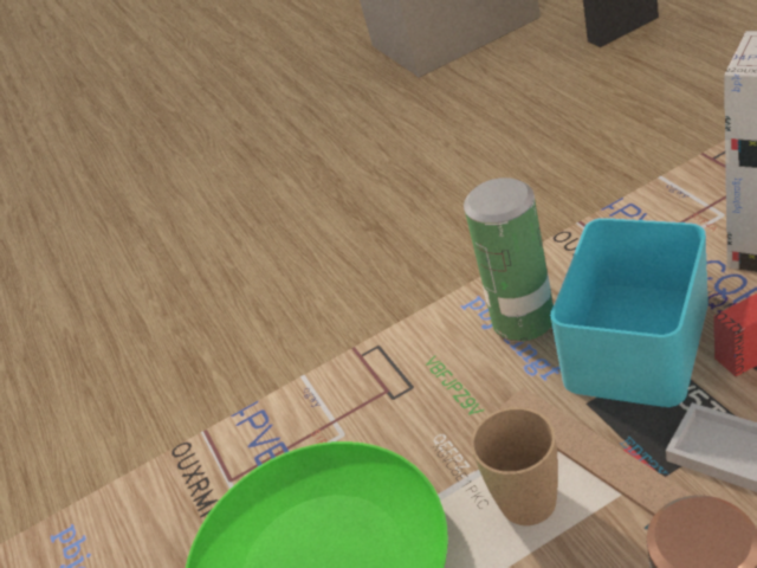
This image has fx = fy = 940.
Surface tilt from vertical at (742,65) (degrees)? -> 90
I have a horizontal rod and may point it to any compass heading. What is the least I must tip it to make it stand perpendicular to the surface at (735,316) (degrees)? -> 90
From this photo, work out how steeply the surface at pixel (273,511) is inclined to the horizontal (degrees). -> 17
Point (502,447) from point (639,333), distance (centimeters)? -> 12
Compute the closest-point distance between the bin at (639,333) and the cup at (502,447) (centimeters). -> 7
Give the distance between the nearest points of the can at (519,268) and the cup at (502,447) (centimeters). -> 12
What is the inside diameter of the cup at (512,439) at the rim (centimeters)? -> 5
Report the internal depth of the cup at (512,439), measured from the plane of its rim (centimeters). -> 7
